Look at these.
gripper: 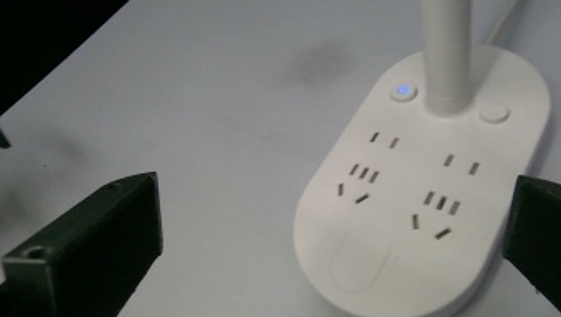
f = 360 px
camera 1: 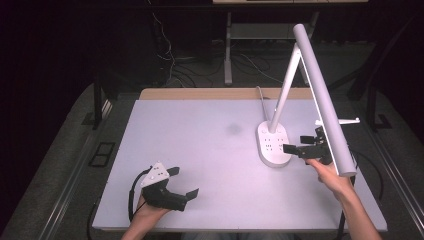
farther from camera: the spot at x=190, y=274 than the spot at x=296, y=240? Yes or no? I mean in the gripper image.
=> Yes
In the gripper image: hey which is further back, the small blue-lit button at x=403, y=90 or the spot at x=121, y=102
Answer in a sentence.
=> Between the small blue-lit button at x=403, y=90 and the spot at x=121, y=102, the more distant from the lens is the spot at x=121, y=102.
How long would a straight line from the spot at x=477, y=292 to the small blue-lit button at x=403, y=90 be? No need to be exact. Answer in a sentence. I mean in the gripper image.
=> A straight line from the spot at x=477, y=292 to the small blue-lit button at x=403, y=90 would be 12 cm long.
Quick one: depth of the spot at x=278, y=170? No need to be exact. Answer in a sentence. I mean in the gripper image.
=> From where the picture was taken, the spot at x=278, y=170 is about 26 cm away.
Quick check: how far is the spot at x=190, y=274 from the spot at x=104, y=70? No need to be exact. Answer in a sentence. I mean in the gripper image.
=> The actual distance between the spot at x=190, y=274 and the spot at x=104, y=70 is close to 33 cm.
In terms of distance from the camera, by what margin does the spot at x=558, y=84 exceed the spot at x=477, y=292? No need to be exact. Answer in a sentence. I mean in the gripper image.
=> Seen from the camera, the spot at x=558, y=84 lies further off than the spot at x=477, y=292 by about 4 cm.
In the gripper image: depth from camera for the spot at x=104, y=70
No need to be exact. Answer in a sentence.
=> The spot at x=104, y=70 sits 46 cm from the camera.
